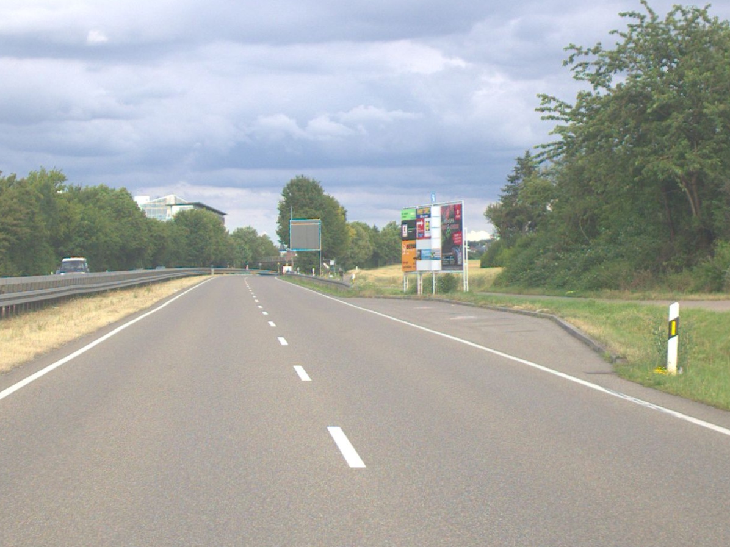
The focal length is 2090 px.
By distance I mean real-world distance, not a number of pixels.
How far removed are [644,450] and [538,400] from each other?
6.15 m

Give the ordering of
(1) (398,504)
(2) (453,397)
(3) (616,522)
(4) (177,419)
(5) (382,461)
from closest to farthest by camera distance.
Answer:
(3) (616,522), (1) (398,504), (5) (382,461), (4) (177,419), (2) (453,397)

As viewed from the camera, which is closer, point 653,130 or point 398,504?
point 398,504

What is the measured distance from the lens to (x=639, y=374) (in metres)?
29.0

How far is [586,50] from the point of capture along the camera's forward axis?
236 ft

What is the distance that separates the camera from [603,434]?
19.0 metres

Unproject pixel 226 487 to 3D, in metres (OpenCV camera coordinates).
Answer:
(-0.96, 1.47, 14.39)

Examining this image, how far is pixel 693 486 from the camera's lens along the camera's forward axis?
14619 millimetres

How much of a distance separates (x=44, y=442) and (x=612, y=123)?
5286 cm

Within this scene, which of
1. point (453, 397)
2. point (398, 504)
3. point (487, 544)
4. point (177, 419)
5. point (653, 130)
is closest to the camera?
point (487, 544)

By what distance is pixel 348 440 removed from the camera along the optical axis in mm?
18246

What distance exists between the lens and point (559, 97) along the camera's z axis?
239 feet

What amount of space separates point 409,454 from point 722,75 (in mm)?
53126

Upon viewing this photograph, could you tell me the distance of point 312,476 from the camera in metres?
15.2

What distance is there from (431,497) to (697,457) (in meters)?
3.76

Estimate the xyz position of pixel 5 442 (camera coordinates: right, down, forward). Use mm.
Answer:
(-3044, 1426, 17641)

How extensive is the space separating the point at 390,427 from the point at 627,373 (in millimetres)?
9743

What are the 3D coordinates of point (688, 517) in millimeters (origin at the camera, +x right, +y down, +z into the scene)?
(1981, 1484, 12862)

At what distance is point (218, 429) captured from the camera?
19391mm

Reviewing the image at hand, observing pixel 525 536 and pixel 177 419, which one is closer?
pixel 525 536

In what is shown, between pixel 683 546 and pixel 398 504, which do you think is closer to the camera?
pixel 683 546

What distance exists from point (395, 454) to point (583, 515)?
4194 mm

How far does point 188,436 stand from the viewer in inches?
734
